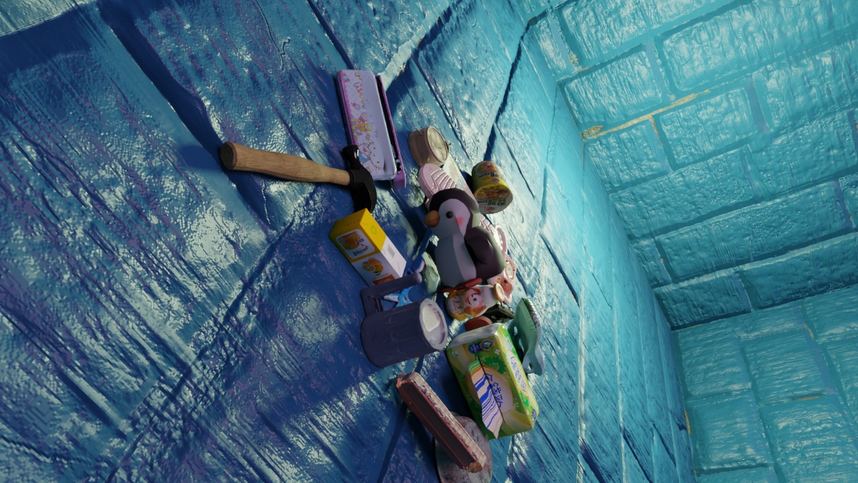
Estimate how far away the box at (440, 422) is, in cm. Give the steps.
Edge pixels: (401, 374), (479, 471)
Physical size: about 19.0 cm
Size in pixels = sqrt((479 - 401)^2 + (471 - 374)^2) = 124 px
Focal length: about 620 px
Depth = focal length * physical size / size in pixels = 620 * 19.0 / 124 = 95.0 cm
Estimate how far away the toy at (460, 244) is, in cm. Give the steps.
Edge pixels: (449, 188), (476, 283)
Physical size: about 18.5 cm
Size in pixels = sqrt((476 - 449)^2 + (283 - 188)^2) = 99 px
Depth = focal length * physical size / size in pixels = 620 * 18.5 / 99 = 115.9 cm
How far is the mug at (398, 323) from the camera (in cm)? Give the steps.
Edge pixels: (360, 337), (442, 312)
Physical size: about 12.9 cm
Size in pixels = sqrt((442 - 360)^2 + (337 - 312)^2) = 86 px
Depth = focal length * physical size / size in pixels = 620 * 12.9 / 86 = 93.0 cm
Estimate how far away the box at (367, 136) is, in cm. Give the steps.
Edge pixels: (364, 70), (394, 189)
Physical size: about 22.2 cm
Size in pixels = sqrt((394 - 364)^2 + (189 - 70)^2) = 123 px
Depth = focal length * physical size / size in pixels = 620 * 22.2 / 123 = 111.9 cm
